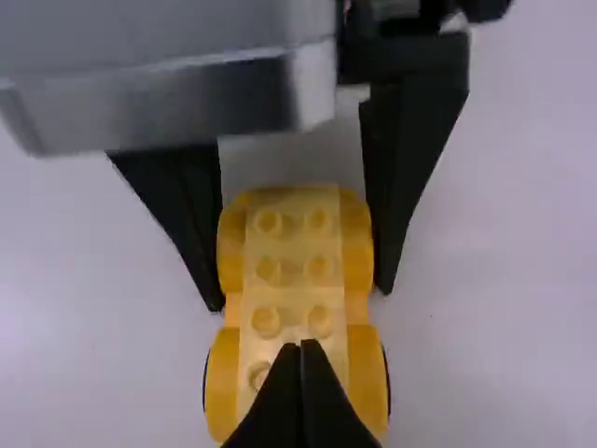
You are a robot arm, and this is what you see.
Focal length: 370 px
the surface at [492, 304] camera distance - 14.5 centimetres
the surface at [446, 325] distance from lens - 14.3 centimetres
depth reading for the surface at [157, 287] - 15.6 centimetres
estimated 3D distance, the surface at [144, 217] to the surface at [157, 287] - 3.5 centimetres
estimated 3D distance, the surface at [462, 156] to the surface at [446, 325] - 8.0 centimetres
the surface at [144, 217] observed depth - 16.9 centimetres
